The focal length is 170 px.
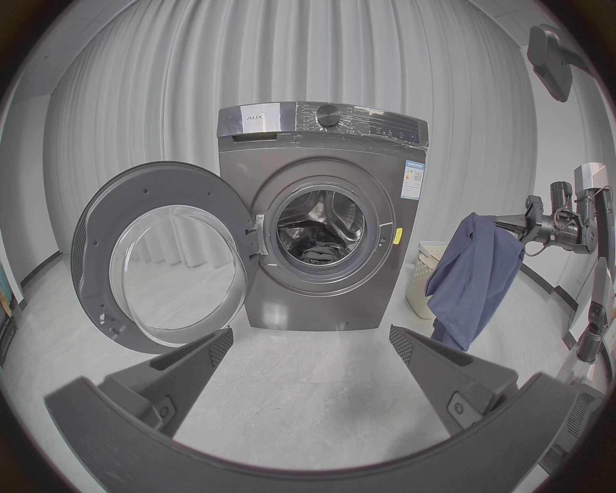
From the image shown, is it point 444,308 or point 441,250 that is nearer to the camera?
point 444,308

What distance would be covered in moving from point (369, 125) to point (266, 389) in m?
0.88

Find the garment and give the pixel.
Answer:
(474,277)

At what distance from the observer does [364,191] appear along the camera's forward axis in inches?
17.67

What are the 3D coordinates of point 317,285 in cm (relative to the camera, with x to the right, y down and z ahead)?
(3.1, 13.8, 58.6)

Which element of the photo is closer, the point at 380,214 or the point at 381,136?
the point at 381,136

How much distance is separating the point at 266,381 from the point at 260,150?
0.75m

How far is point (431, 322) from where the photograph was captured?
2.377ft

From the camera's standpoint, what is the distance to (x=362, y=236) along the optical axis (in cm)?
54.2

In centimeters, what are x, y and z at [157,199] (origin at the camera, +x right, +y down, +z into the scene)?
(-27.7, -8.6, 23.4)

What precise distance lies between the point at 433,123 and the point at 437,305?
112.5 centimetres

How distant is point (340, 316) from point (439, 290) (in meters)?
0.43

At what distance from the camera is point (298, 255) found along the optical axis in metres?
0.80

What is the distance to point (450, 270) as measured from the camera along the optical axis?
294mm

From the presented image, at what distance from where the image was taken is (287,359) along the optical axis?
0.59m

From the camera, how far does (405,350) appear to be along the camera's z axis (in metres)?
0.08

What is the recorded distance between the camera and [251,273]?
1.566ft

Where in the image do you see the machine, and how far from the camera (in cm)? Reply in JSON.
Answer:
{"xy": [320, 211], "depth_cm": 76.2}

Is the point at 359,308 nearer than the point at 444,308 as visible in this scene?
No
